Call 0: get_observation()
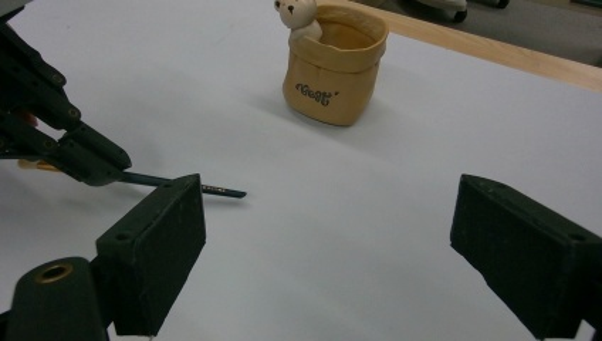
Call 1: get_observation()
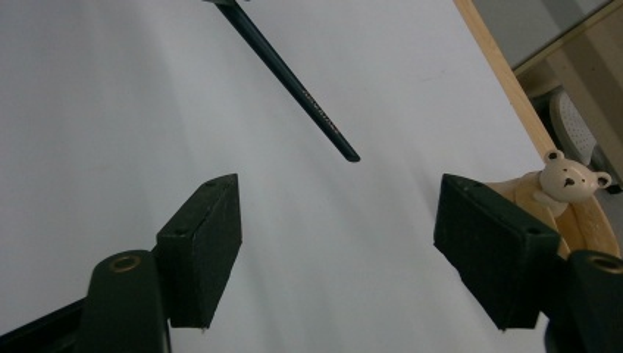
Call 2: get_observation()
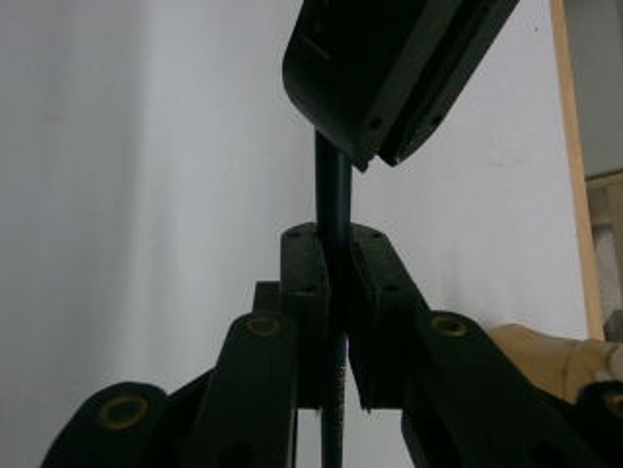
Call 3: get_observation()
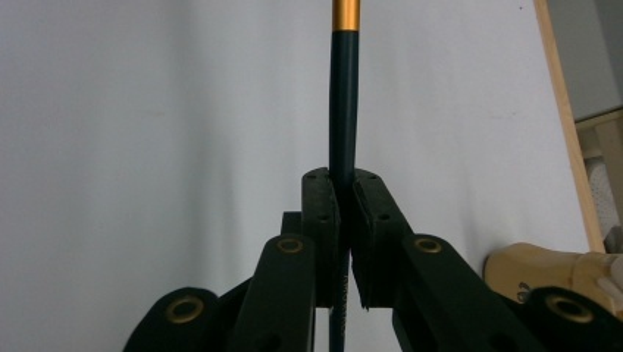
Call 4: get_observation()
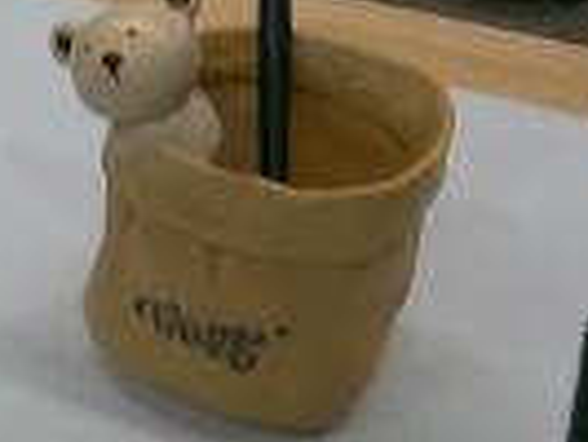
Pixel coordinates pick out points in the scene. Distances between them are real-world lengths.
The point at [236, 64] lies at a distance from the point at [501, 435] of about 0.115 m.
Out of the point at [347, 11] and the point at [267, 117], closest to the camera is the point at [267, 117].
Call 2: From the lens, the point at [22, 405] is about 0.129 m away.
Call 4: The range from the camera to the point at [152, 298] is 0.225 m.
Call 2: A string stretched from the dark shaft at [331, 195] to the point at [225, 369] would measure 0.044 m.
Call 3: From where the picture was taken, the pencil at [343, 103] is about 0.089 m away.
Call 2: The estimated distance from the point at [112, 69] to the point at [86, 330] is 0.100 m.
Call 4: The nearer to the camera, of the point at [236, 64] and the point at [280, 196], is the point at [280, 196].
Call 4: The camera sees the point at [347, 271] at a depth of 0.213 m.
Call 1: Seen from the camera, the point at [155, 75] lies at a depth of 0.209 m.
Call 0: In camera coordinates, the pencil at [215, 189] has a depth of 0.226 m.
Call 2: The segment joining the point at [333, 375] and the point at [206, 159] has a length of 0.119 m.
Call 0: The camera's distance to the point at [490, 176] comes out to 0.245 m.
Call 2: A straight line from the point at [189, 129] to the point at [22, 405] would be 0.117 m long.
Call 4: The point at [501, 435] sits 0.253 m from the camera.
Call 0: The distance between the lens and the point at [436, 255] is 0.205 m.
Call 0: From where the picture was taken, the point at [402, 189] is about 0.237 m away.
